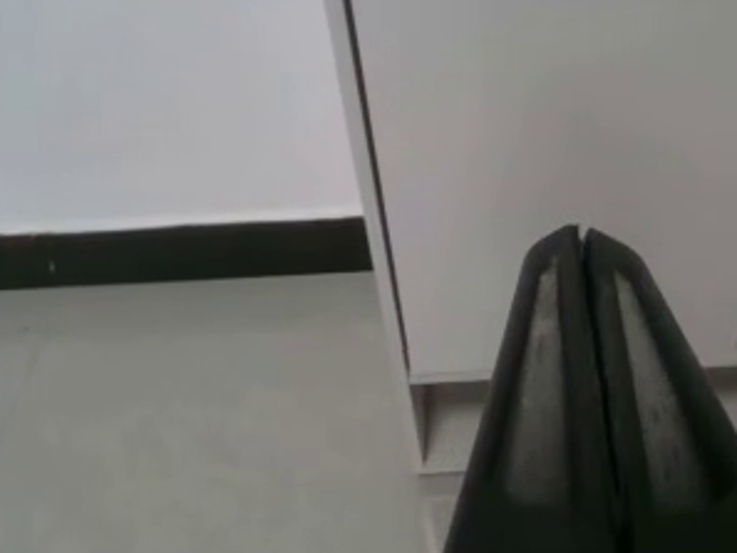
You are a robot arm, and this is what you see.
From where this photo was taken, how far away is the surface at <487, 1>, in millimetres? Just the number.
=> 397
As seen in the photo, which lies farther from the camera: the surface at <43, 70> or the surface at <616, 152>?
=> surface at <43, 70>
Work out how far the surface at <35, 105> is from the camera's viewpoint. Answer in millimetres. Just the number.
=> 795
